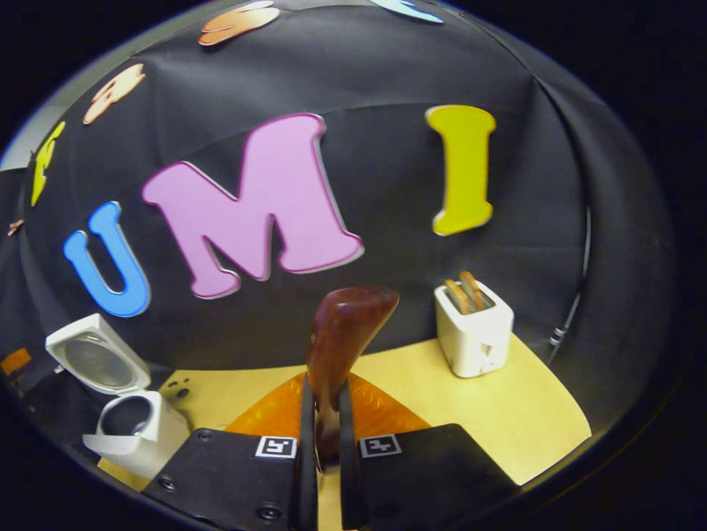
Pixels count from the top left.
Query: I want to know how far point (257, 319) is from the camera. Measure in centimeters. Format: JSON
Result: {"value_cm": 47.1}
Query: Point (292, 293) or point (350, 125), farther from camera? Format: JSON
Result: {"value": "point (292, 293)"}
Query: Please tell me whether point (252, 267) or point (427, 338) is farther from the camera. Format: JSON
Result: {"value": "point (427, 338)"}
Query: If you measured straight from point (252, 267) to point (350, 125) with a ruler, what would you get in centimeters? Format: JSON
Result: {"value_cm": 33.6}
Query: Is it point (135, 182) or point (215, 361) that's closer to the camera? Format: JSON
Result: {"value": "point (135, 182)"}
